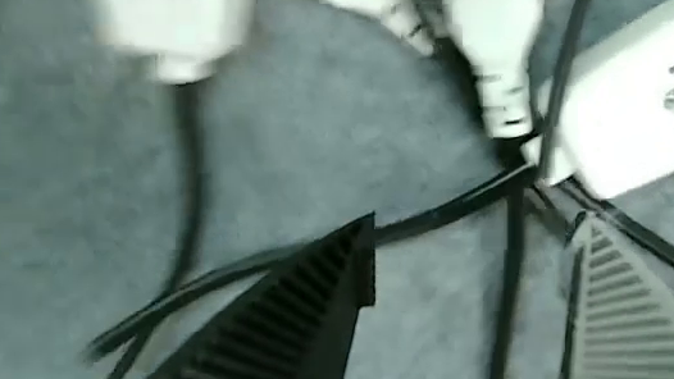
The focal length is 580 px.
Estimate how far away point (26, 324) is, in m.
0.18
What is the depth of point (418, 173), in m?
0.15
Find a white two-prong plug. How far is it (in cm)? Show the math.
Location: (493, 7)
Edges: (445, 13), (540, 25)
Size in the image = sqrt((540 - 445)**2 + (25 - 13)**2) = 96 px
Real size ~ 2.0 cm
Depth = focal length * real size / size in the image = 580 * 2.0 / 96 = 12.1 cm
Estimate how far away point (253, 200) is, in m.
0.16
